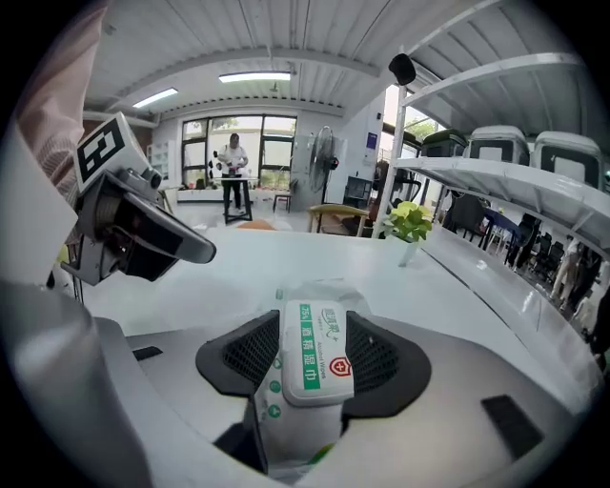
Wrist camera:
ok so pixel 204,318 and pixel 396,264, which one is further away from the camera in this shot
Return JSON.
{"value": "pixel 396,264"}

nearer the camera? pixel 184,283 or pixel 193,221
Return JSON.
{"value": "pixel 184,283"}

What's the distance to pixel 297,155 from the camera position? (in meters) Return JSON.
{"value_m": 3.140}

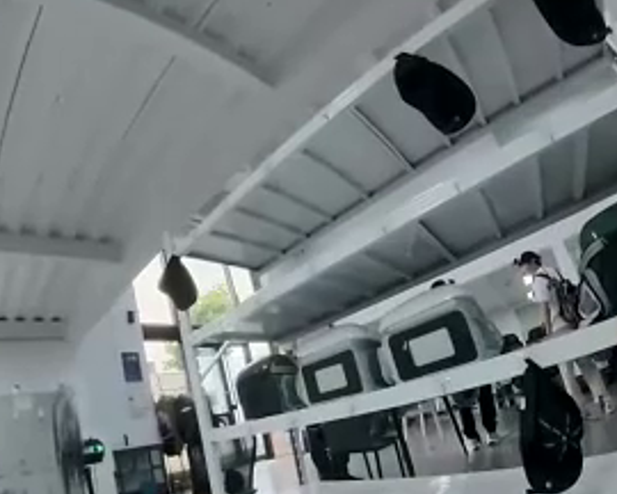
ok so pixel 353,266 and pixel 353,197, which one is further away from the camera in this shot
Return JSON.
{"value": "pixel 353,197"}

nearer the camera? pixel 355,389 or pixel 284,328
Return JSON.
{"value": "pixel 355,389"}

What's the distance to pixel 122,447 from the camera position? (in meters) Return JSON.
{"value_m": 3.408}

